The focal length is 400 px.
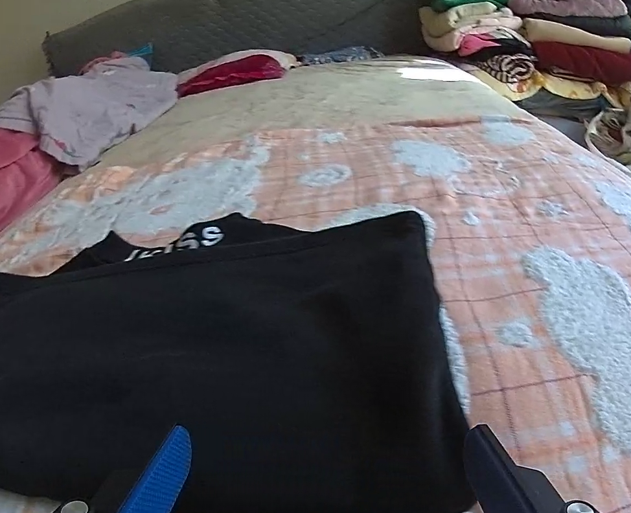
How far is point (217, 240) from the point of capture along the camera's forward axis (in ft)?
1.100

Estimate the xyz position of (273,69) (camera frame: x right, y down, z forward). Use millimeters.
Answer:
(-160, -719, 1399)

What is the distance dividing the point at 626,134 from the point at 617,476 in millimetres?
1392

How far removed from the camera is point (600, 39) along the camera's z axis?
44.52 inches

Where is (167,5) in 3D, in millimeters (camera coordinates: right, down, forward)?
(-777, -1375, 1714)

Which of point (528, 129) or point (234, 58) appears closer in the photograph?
point (528, 129)

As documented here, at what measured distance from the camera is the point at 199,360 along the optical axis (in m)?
0.202

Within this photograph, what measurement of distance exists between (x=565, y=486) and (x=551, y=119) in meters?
1.585

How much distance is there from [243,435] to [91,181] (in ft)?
1.983

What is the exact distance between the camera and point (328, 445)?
0.156 m

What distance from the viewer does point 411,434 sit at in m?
0.146

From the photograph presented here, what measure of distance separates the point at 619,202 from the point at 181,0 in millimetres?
2159

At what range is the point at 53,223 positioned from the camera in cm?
51.6

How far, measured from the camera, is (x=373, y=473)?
0.468ft

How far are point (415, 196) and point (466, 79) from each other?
811mm

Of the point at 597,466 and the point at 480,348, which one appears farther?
the point at 480,348

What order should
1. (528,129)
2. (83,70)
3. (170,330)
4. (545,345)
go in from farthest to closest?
(83,70)
(528,129)
(170,330)
(545,345)

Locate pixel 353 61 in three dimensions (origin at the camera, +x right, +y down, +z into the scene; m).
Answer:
(0.150, -0.828, 1.535)

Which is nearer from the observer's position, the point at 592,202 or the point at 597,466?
the point at 597,466

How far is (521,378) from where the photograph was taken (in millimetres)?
180

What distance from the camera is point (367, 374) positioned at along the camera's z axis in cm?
17.9

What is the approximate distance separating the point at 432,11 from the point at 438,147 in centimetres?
155.3

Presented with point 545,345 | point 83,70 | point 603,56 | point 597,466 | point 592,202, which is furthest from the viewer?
point 83,70
